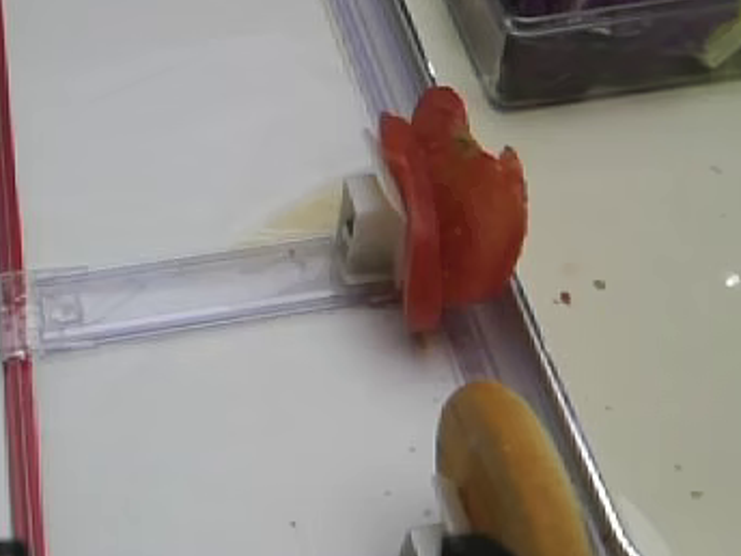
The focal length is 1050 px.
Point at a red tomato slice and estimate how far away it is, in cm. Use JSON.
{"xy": [421, 266], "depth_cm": 35.4}
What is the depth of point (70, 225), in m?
0.432
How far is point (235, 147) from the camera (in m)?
0.453
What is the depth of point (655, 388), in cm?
38.1
